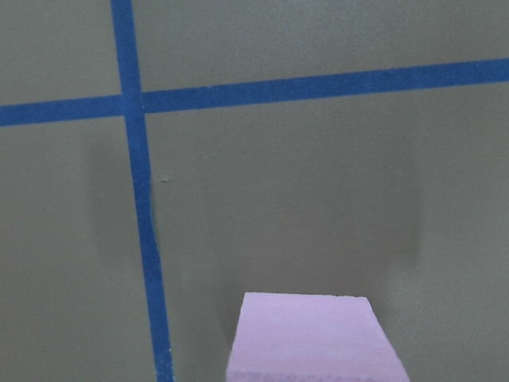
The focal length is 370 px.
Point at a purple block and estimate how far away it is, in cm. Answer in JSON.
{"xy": [294, 337], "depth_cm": 14.5}
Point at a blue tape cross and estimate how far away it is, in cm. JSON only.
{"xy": [137, 155], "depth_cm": 18.3}
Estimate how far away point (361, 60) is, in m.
0.168
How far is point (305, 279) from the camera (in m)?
0.186
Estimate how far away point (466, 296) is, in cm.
18.0
